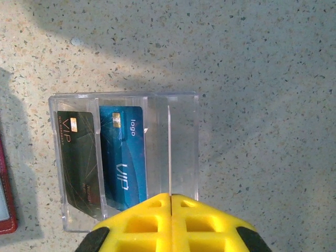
Could you check if the blue card located at (123, 158) is closer to the camera than 20 centimetres? (Y/N) Y
Give me the direct distance from the spot at (88, 209) to the blue card located at (123, 158). 5.6 centimetres
The spot at (296, 238) — depth? 23.7 centimetres
How far off is the dark card located at (76, 158) from whoever took this picture? 16.2 centimetres
At what distance from the camera does the spot at (88, 209) appear? 16.6 centimetres
Quick one: depth of the spot at (112, 131)? 14.9 centimetres
